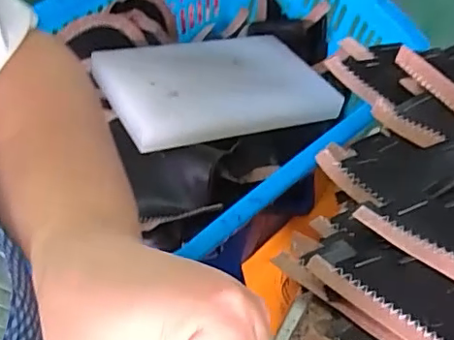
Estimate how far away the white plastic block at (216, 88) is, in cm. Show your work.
Opposite edges: (111, 108), (333, 86)
True size ≈ 30.4 cm
Size in the image = √((333 - 111)² + (108 - 86)²) = 223 px
Focal length ≈ 550 px
Depth = focal length · true size / size in the image = 550 · 30.4 / 223 = 75.0 cm
